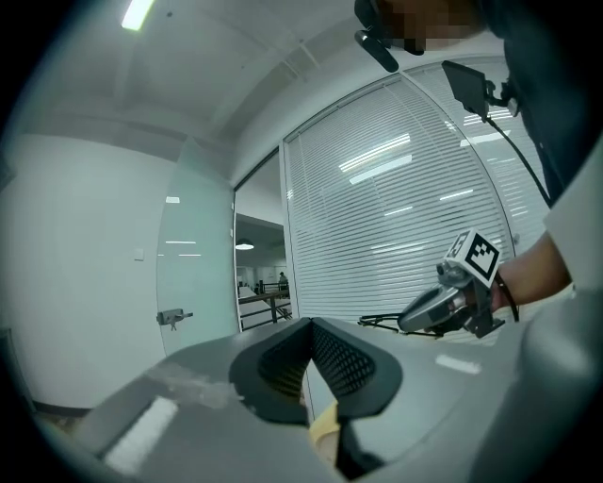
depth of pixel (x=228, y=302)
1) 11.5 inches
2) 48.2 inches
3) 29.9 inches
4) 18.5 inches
2
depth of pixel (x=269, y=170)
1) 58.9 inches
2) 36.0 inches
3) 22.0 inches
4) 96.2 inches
4
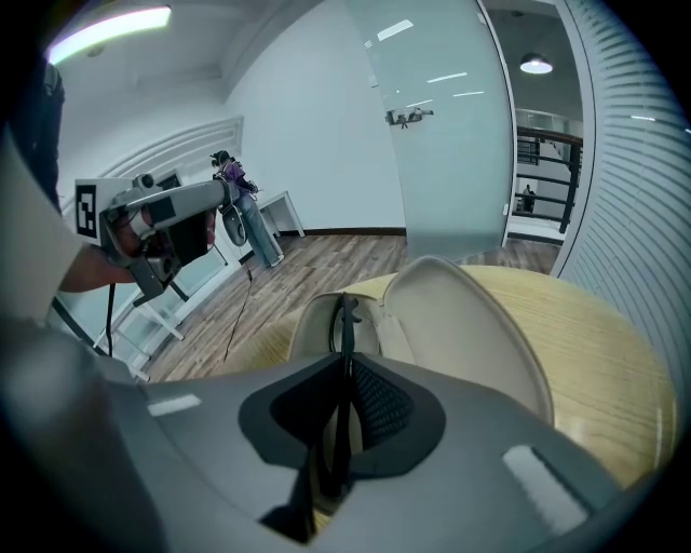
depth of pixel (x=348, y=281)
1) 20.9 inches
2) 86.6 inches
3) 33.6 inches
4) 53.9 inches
4
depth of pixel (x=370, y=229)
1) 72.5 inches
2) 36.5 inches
1
